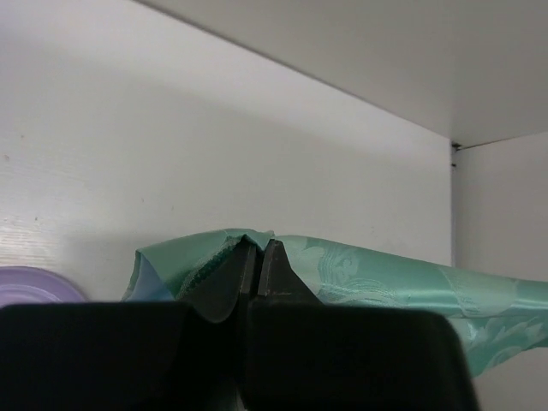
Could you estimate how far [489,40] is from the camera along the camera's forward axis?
1.728ft

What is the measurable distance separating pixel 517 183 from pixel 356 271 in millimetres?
875

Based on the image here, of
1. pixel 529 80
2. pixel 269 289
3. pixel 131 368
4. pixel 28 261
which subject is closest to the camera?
pixel 131 368

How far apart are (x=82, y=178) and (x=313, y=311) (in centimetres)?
51.0

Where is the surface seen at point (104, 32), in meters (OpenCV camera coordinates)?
(-0.255, -0.266, 0.502)

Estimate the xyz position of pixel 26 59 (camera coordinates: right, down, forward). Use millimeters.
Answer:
(-331, -200, 446)

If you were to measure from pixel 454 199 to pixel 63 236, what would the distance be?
3.165 ft

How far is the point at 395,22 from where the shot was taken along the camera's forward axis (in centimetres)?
50.8

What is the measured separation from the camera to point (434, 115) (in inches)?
31.40

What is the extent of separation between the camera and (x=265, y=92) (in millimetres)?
641

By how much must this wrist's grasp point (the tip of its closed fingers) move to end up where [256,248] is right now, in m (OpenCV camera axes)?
(-0.001, -0.001, -0.018)

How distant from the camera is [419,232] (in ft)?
2.726

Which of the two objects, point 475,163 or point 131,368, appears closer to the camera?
point 131,368

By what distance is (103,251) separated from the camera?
1.530 feet

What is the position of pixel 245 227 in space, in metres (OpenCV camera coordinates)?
(-0.050, 0.032, 0.583)

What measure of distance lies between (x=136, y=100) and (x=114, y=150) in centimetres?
8.7

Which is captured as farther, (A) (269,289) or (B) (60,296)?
(B) (60,296)

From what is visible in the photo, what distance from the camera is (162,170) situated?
1.708ft

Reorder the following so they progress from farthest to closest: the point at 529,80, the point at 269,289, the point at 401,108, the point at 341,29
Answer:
the point at 401,108 > the point at 529,80 > the point at 341,29 > the point at 269,289

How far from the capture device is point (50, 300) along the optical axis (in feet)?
1.395

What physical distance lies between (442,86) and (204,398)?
756 millimetres

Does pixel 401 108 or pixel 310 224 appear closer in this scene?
pixel 310 224

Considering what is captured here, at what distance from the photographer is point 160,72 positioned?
0.539 meters

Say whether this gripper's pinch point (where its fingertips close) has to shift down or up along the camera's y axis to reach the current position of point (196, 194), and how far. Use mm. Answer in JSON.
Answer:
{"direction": "up", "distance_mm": 39}

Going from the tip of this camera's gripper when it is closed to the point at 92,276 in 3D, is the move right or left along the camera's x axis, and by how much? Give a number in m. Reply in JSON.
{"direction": "left", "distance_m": 0.242}

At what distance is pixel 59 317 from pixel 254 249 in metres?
0.097

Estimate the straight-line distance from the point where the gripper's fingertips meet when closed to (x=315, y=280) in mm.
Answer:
38
